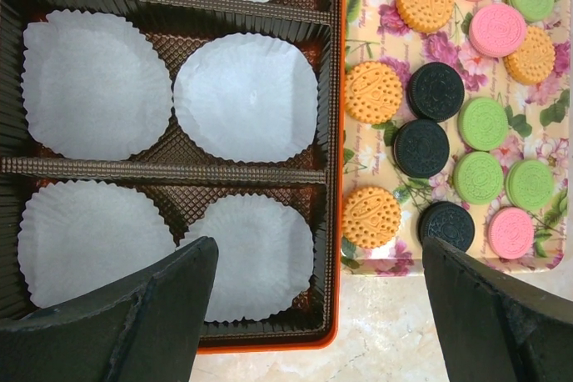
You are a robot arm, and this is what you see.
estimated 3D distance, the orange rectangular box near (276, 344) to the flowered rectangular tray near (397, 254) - 0.123 metres
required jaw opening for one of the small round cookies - 0.047 metres
